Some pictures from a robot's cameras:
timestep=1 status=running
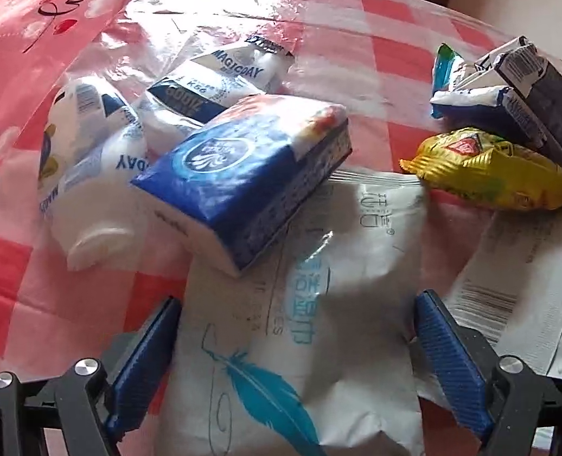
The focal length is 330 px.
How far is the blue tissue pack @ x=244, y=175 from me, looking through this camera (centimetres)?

11 centimeters from the camera.

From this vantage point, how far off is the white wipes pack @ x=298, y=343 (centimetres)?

The white wipes pack @ x=298, y=343 sits about 10 centimeters away.

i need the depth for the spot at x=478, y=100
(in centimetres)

Around 13 centimeters.

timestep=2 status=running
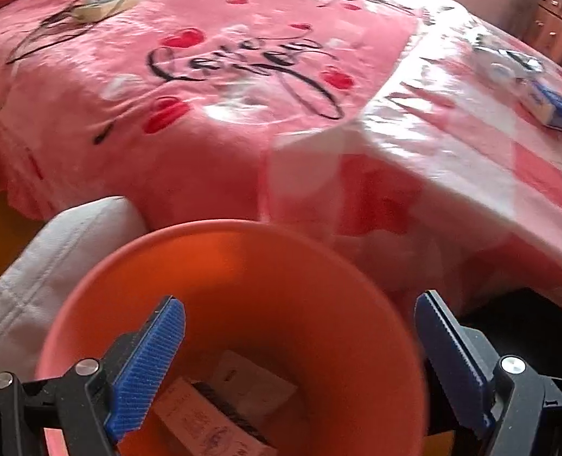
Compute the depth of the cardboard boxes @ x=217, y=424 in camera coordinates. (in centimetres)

Its depth is about 26 centimeters.

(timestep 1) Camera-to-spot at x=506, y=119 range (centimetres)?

I'd say 12 centimeters.

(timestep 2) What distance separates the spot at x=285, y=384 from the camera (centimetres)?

Roughly 34 centimeters from the viewpoint.

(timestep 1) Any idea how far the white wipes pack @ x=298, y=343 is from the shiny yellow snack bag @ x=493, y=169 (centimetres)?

It's about 10 centimeters.

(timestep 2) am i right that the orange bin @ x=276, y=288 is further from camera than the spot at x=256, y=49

no

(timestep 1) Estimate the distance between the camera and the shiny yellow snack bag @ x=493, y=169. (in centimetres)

Around 12 centimeters.

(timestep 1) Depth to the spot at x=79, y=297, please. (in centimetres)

The depth is 12 centimeters.

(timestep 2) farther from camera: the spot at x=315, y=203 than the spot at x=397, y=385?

yes

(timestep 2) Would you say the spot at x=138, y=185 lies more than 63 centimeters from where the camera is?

no

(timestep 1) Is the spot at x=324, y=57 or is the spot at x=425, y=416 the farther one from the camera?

The spot at x=324, y=57 is deeper.

